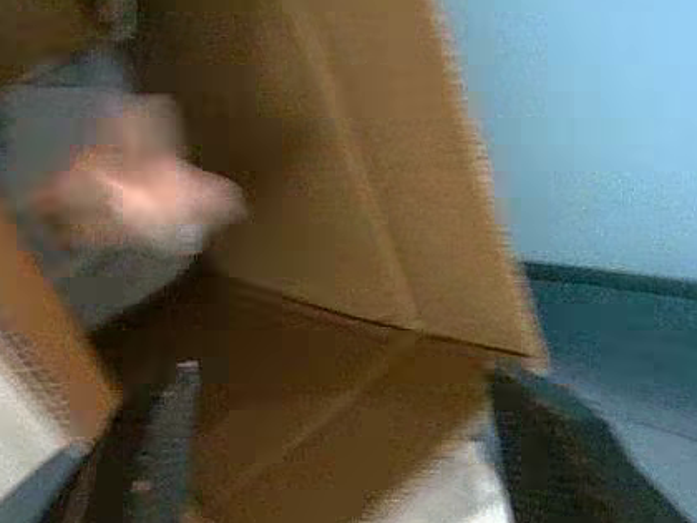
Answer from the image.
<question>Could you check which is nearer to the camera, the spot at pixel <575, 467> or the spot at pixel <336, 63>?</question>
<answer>the spot at pixel <575, 467></answer>
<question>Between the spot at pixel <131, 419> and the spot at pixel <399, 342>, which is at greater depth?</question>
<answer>the spot at pixel <399, 342></answer>
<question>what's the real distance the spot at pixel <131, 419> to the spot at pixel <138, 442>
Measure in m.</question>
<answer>0.005 m</answer>
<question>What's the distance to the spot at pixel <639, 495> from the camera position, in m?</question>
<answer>0.078 m</answer>
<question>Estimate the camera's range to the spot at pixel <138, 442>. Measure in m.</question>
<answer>0.081 m</answer>
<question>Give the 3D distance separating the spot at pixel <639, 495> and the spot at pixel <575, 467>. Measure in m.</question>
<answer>0.007 m</answer>
